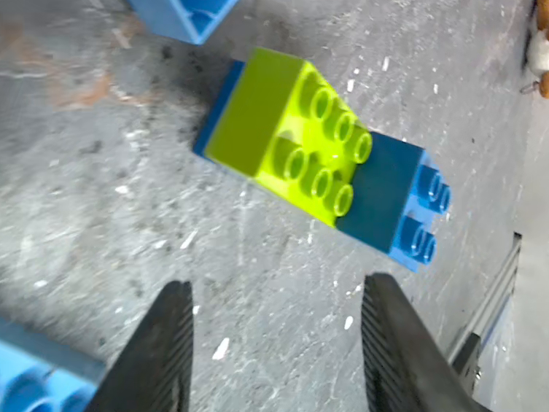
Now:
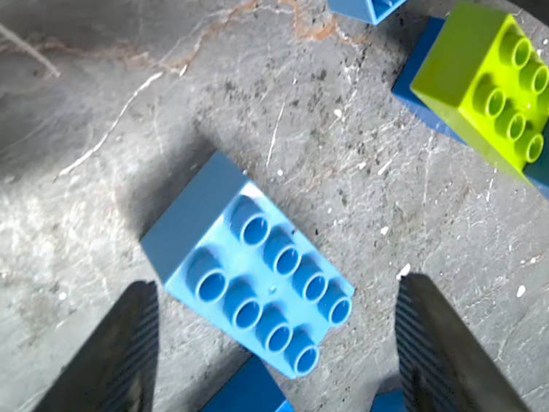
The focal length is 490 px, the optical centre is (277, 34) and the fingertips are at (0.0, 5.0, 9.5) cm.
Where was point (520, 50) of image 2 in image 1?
[320, 100]
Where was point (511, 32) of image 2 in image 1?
[310, 81]
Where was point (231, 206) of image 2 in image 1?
out of view
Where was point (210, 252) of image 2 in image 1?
out of view
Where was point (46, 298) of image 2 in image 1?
out of view
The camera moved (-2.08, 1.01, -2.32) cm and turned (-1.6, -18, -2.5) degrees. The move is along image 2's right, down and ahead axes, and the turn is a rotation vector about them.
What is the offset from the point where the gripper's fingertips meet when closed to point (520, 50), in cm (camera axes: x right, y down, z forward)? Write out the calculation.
Match in image 1: (320, 100)
Lens distortion: small
With the camera's turn undone = (320, 100) rotated by (1.6, 18, 2.5) degrees = (482, 96)
Disparity in y = 96 − 50 = 46 px
Pixels from centre = 96 − 34 = 62 px
Depth = (focal length × move down − pixels from centre × move ahead) ÷ disparity = (490 × 1.01 − 62 × (-2.32)) ÷ 46 = (494.9 − (-143.84)) ÷ 46 = 638.74 ÷ 46 = 13.9 cm
Right of the camera = (x − centre x) × depth ÷ focal length = (520 − 277) × 13.9 ÷ 490 = 6.9 cm
Down from the camera = (y − centre y) × depth ÷ focal length = (50 − 34) × 13.9 ÷ 490 = 0.5 cm
Offset = (right, down, depth) − fingertips = (6.9, 0.5, 13.9) − (0.0, 5.0, 9.5) = (6.9, -4.5, 4.4) cm
If I closed now, would that point be between the fingertips? no
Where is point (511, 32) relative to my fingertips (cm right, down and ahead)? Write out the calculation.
Match in image 1: (310, 81)
Lens distortion: small
With the camera's turn undone = (310, 81) rotated by (1.6, 18, 2.5) degrees = (471, 75)
Disparity in y = 75 − 32 = 43 px
Pixels from centre = 75 − 34 = 41 px
Depth = (focal length × move down − pixels from centre × move ahead) ÷ disparity = (490 × 1.01 − 41 × (-2.32)) ÷ 43 = (494.9 − (-95.12)) ÷ 43 = 590.02 ÷ 43 = 13.7 cm
Right of the camera = (x − centre x) × depth ÷ focal length = (511 − 277) × 13.7 ÷ 490 = 6.5 cm
Down from the camera = (y − centre y) × depth ÷ focal length = (32 − 34) × 13.7 ÷ 490 = -0.1 cm
Offset = (right, down, depth) − fingertips = (6.5, -0.1, 13.7) − (0.0, 5.0, 9.5) = (6.5, -5.1, 4.2) cm
If I closed now, would that point be between the fingertips? no
